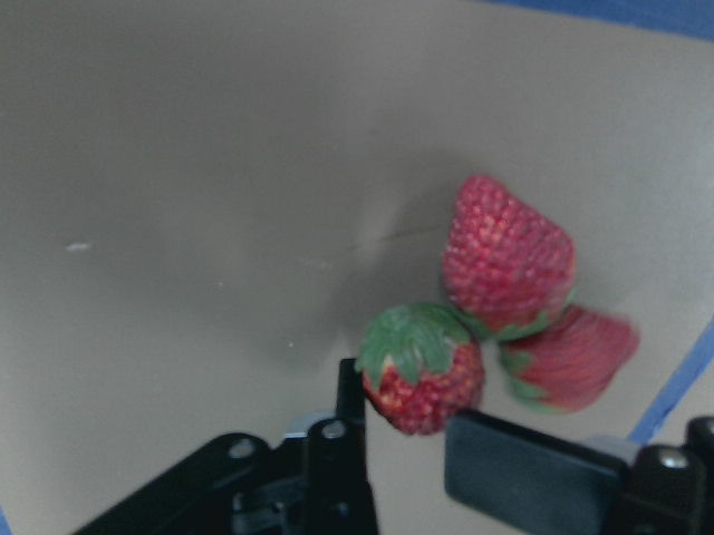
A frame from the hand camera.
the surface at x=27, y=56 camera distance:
10.5 centimeters
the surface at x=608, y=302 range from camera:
15.4 centimeters
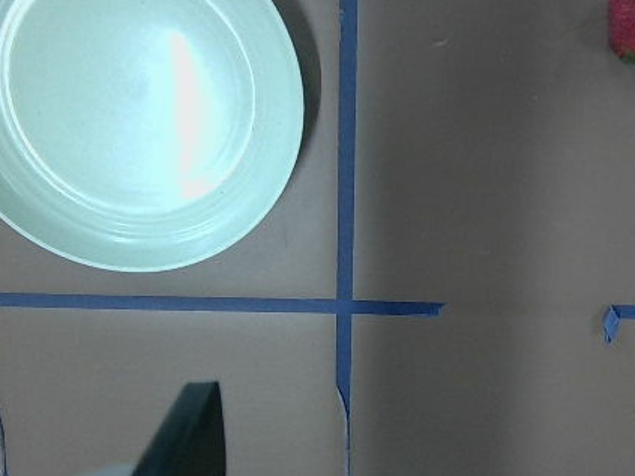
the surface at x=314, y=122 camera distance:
40.4 centimeters
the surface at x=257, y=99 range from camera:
39.3 centimeters
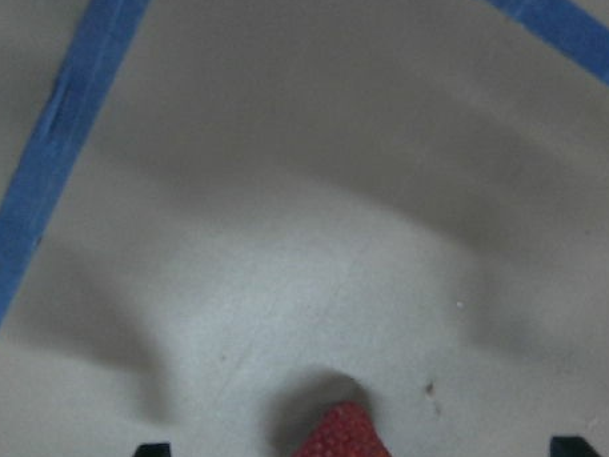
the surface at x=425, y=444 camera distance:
17.2 centimeters
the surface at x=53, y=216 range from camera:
13.4 centimeters
